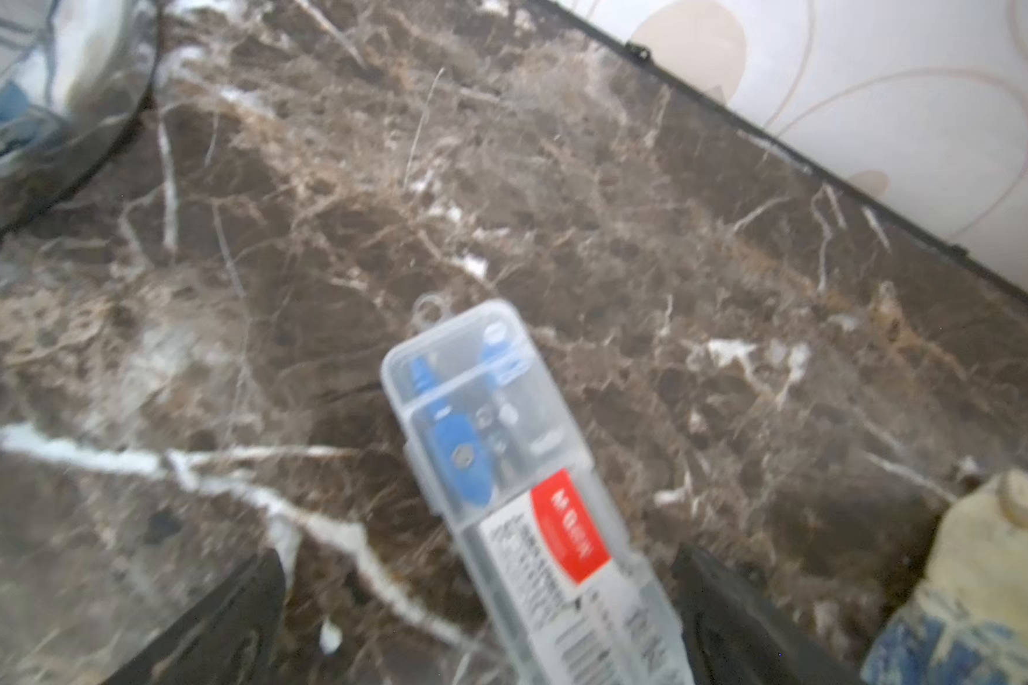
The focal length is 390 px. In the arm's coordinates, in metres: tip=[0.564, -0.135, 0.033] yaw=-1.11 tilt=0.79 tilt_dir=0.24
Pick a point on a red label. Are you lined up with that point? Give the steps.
Red label: pixel (565, 522)
Going straight down, the gripper lands at: (471, 563)
Offset right in the image ≈ 0.022 m
Offset up in the image ≈ 0.010 m
Image right, in the arm's axes = (cos(yaw), sin(yaw)) = (cos(-1.11), sin(-1.11)) = (0.445, -0.896)
Image up, in the arm's axes = (-sin(yaw), cos(yaw)) = (0.896, 0.445)
Move = offset right · image right + offset up · image up = 0.022 · (0.445, -0.896) + 0.010 · (0.896, 0.445) = (0.019, -0.015) m
Goal = tip + move = (0.564, -0.135) + (0.019, -0.015) = (0.583, -0.150) m
Length of the move = √(0.019² + (-0.015)²) = 0.024 m
Lined up (within 0.02 m)? 0.024 ≥ 0.02, so no
